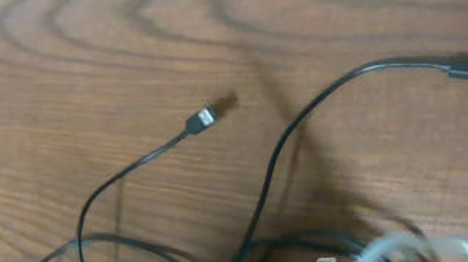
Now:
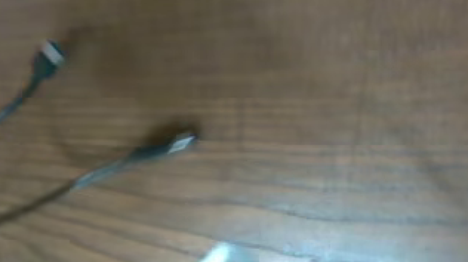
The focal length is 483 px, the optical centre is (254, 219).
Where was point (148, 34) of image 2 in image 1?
[280, 117]
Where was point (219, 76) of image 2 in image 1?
[333, 153]
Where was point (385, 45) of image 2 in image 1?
out of view
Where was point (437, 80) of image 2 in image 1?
out of view
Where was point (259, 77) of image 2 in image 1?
[366, 157]
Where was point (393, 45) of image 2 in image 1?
out of view
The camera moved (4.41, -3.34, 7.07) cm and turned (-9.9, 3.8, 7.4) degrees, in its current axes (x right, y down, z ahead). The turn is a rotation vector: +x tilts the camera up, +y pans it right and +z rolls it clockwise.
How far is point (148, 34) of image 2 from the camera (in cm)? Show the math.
Same point in image 1: (280, 117)
Lens distortion: small
Without the rotation = (280, 117) rotated by (9.9, -3.8, -7.4) degrees = (229, 25)
Shift in x = 229 − 148 = 81 px
Pixels from centre = 229 − 254 = -25 px
Depth = (focal length × move right − pixels from centre × move ahead) ÷ shift = (483 × 4.41 − (-25) × 7.07) ÷ 81 = (2130.03 − (-176.75)) ÷ 81 = 2306.78 ÷ 81 = 28.5 cm
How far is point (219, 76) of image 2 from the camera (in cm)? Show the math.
Same point in image 1: (333, 153)
Lens distortion: small
Without the rotation = (333, 153) rotated by (9.9, -3.8, -7.4) degrees = (288, 58)
Shift in x = 288 − 219 = 69 px
Pixels from centre = 288 − 254 = 34 px
Depth = (focal length × move right − pixels from centre × move ahead) ÷ shift = (483 × 4.41 − 34 × 7.07) ÷ 69 = (2130.03 − 240.38) ÷ 69 = 1889.65 ÷ 69 = 27.4 cm
